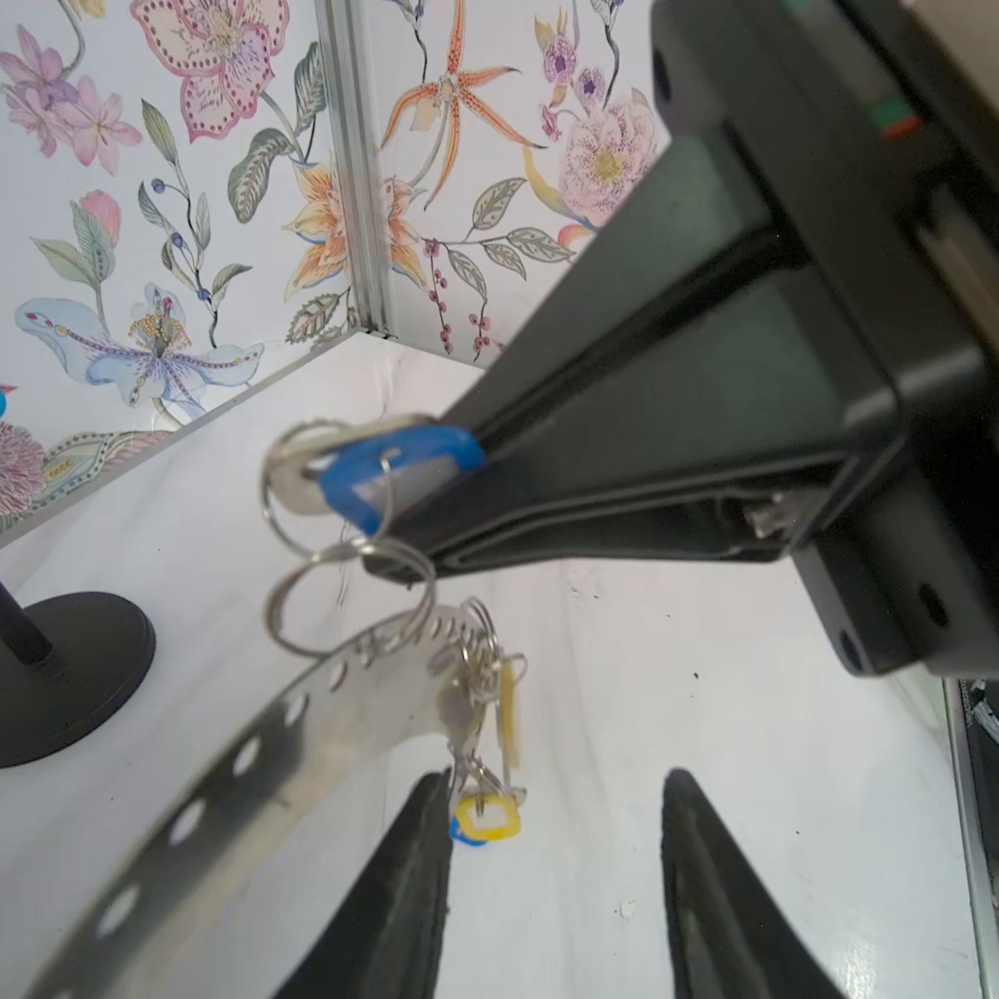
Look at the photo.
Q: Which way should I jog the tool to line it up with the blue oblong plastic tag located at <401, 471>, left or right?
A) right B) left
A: B
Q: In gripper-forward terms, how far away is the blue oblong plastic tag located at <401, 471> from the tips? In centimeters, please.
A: 1.0 cm
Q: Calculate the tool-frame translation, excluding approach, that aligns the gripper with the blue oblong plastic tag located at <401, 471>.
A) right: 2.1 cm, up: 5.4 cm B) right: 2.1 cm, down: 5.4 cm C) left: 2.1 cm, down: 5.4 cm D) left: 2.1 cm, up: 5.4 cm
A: D
